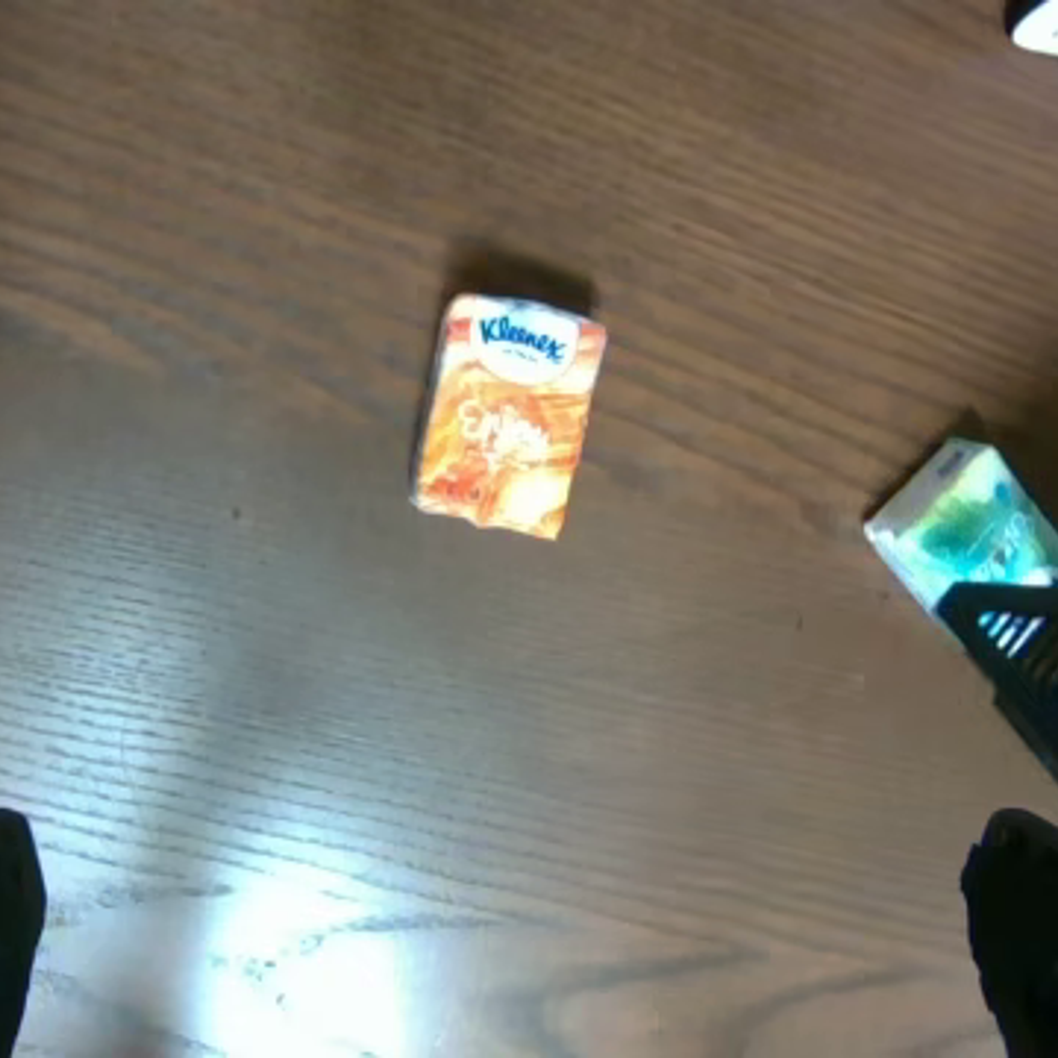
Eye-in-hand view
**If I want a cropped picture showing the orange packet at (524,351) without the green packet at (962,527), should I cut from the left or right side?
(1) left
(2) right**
2

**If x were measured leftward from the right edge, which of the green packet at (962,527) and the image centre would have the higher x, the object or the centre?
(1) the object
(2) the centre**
2

